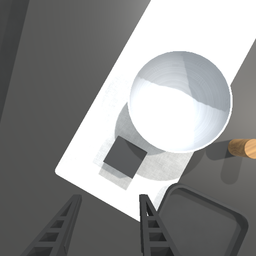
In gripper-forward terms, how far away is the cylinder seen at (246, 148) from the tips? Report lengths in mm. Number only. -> 234
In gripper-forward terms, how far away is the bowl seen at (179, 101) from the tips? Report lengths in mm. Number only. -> 334
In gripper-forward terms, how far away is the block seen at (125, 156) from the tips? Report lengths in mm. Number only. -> 257
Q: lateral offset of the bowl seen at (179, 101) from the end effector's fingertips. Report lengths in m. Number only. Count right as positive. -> 0.11
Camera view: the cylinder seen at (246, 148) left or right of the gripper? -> right
